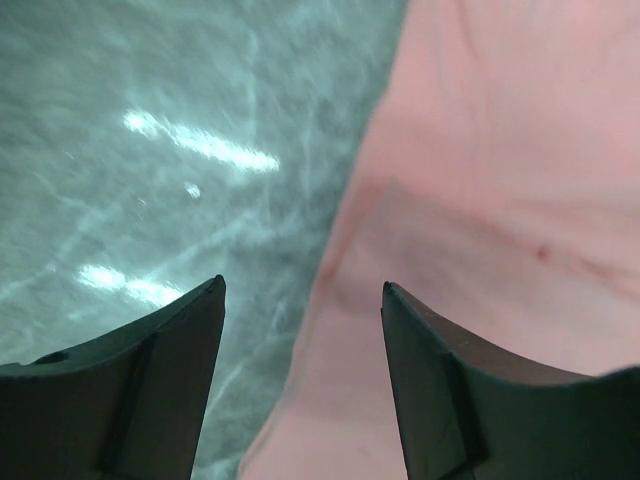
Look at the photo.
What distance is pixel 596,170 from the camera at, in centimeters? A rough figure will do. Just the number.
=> 24
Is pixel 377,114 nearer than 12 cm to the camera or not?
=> no
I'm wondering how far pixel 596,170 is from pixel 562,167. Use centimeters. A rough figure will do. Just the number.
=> 2
